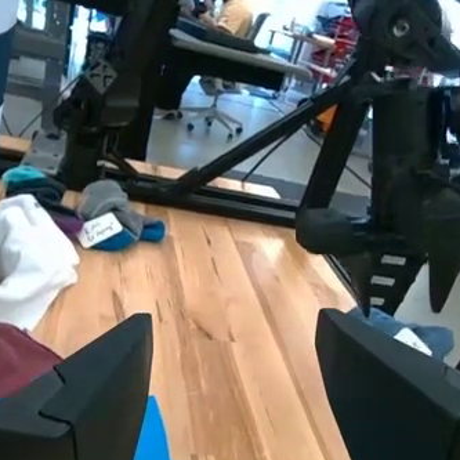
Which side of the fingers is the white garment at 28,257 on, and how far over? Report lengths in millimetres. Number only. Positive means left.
+161
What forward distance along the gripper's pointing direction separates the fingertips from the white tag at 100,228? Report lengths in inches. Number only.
15.9
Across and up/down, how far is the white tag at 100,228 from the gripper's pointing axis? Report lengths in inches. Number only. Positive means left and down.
[+5.0, +3.8]
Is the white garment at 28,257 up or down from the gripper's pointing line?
down
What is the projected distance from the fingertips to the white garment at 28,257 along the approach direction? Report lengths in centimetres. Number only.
26.9
